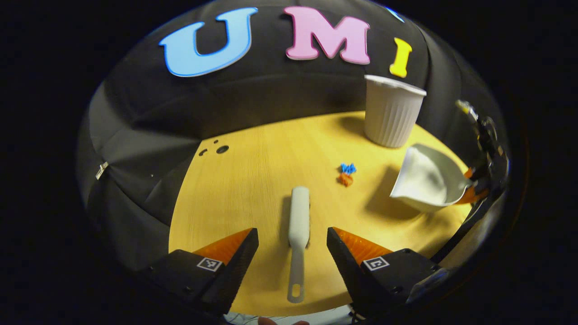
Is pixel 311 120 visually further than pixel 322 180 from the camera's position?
Yes

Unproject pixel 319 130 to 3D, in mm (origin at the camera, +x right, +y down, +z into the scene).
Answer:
(113, -143, 502)

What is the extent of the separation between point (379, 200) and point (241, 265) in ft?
1.07

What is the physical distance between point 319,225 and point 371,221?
0.12 m

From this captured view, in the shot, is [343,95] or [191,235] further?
[343,95]

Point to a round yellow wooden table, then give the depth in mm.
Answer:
[252,180], 377 mm

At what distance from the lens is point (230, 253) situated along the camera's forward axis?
0.08 m

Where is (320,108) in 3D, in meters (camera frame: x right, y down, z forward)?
(0.118, -0.242, 0.496)

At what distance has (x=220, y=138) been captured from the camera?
502 millimetres

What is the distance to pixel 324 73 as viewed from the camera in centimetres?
37.0

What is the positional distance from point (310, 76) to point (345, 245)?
0.48 m

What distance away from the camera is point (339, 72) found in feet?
1.21

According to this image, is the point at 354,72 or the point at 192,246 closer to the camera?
the point at 192,246

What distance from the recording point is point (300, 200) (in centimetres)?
25.6

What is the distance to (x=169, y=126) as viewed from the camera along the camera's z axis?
364 millimetres

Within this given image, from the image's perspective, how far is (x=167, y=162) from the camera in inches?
17.85

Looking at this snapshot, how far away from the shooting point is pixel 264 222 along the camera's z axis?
11.08 inches

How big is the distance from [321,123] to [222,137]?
15.17 inches

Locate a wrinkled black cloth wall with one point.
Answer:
[149, 117]
